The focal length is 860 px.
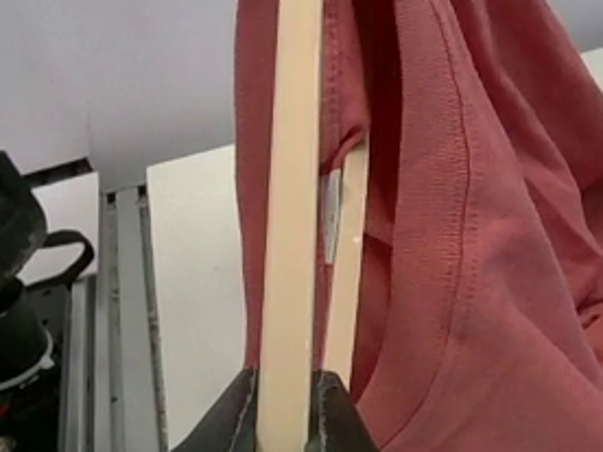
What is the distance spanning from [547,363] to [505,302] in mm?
22

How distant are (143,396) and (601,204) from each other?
1.088 ft

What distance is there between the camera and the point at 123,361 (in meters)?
0.58

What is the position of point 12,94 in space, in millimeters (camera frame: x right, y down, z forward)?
(-265, -119, 804)

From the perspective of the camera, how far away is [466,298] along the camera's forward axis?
20.7cm

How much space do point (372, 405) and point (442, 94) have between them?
0.08 metres

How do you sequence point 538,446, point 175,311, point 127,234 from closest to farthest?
1. point 538,446
2. point 175,311
3. point 127,234

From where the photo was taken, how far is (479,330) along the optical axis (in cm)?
21.0

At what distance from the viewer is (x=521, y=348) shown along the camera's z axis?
21.4 cm

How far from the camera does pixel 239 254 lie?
2.137 ft

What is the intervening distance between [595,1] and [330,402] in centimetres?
83.6

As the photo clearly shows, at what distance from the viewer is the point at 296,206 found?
12.4 centimetres

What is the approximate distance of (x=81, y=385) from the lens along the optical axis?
55.4 centimetres

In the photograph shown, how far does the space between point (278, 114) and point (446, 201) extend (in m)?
0.08

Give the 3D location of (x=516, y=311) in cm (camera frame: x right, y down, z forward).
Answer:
(5.5, 2.2, 21.6)

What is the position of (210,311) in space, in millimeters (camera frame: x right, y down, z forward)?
(-63, 60, 594)

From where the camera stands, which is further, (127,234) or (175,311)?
(127,234)

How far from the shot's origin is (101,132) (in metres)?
0.83

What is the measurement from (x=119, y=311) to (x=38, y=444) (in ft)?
0.50

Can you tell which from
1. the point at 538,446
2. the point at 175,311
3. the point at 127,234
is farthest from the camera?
the point at 127,234

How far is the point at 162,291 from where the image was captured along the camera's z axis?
629mm
